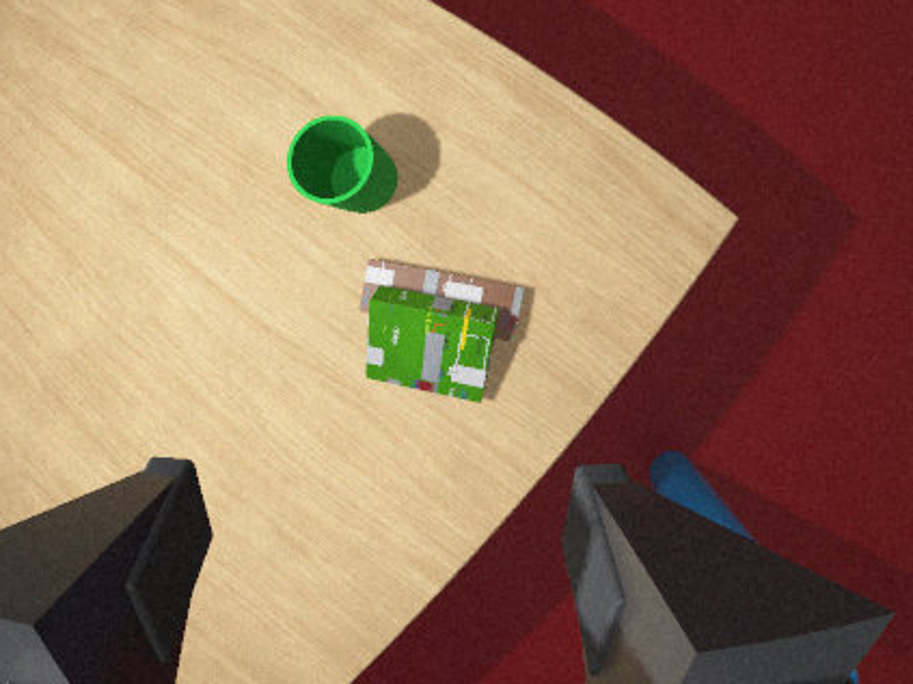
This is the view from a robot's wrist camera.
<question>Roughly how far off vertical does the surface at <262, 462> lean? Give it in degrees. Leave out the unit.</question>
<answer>90</answer>
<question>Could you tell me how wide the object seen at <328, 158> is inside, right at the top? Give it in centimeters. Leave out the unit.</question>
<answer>5</answer>
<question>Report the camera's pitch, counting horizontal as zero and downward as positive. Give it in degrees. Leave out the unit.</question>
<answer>81</answer>
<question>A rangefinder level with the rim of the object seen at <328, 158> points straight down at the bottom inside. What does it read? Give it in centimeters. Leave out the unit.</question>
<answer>8</answer>
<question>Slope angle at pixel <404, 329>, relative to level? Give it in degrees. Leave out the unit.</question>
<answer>26</answer>
